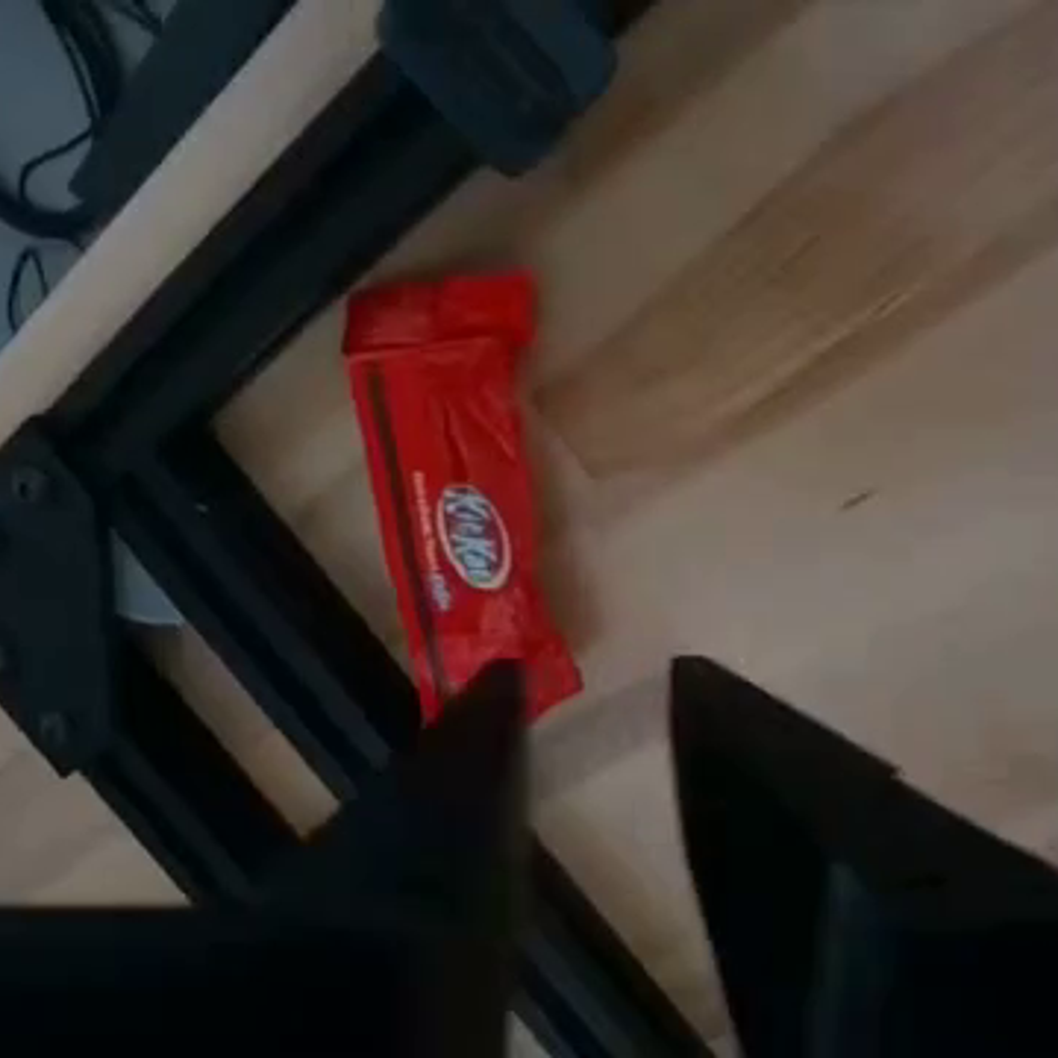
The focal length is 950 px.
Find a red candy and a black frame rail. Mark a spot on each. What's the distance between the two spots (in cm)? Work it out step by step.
Red candy: pixel (442, 333), depth ≈ 16.5 cm
Black frame rail: pixel (116, 465), depth ≈ 18.4 cm
Gap across the image ≈ 6.8 cm
Depth gap = 18.4 - 16.5 = 1.9 cm
Straight-line distance = √(gap across the image² + depth gap²) = √(6.8² + 1.9²) = 7.1 cm
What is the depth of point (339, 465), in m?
0.189
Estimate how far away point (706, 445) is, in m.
0.169
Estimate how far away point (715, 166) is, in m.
0.153
